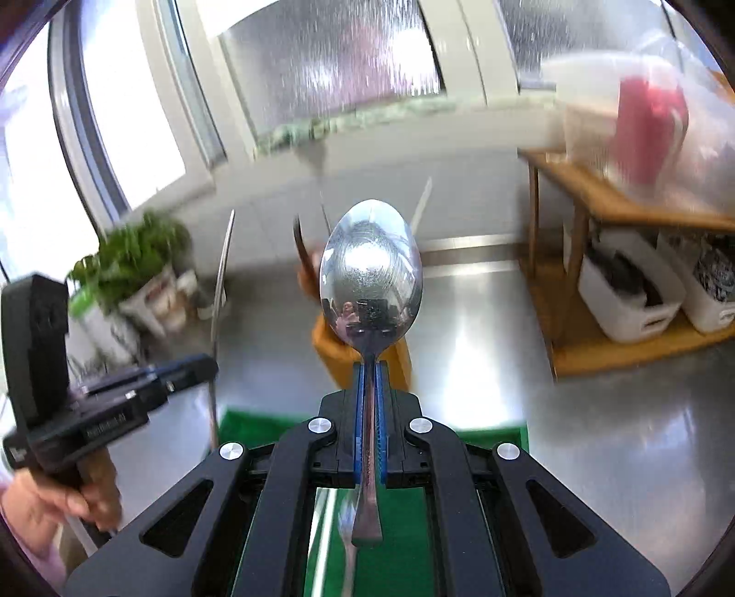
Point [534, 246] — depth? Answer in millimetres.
Approx. 334 mm.
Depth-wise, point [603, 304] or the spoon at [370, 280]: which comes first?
The spoon at [370, 280].
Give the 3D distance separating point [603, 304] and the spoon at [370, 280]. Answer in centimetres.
Approx. 30.7 cm.
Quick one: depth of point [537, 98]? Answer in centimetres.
Approx. 27.0 cm.
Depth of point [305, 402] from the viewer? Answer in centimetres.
Approx. 32.8 cm.
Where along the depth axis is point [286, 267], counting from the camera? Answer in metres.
Approx. 0.523 m.
